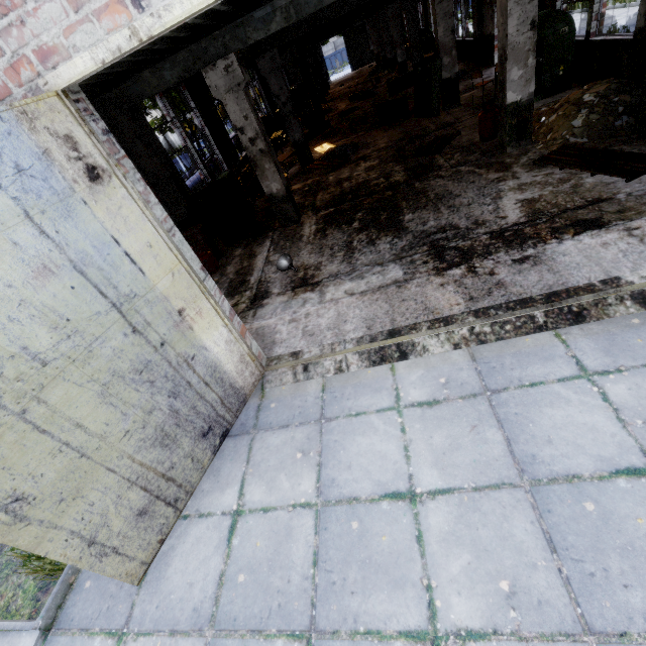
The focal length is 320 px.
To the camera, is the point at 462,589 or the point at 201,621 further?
the point at 201,621

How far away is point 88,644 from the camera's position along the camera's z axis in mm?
3223

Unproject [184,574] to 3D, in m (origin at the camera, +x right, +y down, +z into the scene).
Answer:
(-1.46, 2.64, 3.39)

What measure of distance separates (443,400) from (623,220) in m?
3.99

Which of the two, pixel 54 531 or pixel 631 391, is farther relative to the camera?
pixel 631 391

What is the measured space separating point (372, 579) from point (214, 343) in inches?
119

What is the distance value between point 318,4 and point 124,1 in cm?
570

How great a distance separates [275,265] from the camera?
7773 mm

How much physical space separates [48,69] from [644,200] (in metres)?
7.53

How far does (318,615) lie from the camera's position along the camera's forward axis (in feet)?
9.04

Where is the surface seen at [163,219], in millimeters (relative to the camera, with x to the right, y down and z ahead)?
(-1827, -1182, 3689)

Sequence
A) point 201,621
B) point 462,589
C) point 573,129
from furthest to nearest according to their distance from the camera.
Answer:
point 573,129, point 201,621, point 462,589

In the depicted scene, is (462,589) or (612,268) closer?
(462,589)

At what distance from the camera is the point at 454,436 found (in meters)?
3.45

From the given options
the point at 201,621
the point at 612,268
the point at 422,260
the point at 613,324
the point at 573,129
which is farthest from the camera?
the point at 573,129

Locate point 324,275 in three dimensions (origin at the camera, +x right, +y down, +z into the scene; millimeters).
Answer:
(31, -987, 6648)

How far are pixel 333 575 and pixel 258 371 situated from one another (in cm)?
277

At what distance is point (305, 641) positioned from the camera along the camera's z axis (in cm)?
266

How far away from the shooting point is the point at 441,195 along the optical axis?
7410mm

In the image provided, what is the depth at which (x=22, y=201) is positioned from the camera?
8.33 ft

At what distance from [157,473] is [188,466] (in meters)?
0.39

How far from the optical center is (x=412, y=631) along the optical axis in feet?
8.16

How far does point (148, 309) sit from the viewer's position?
11.3ft
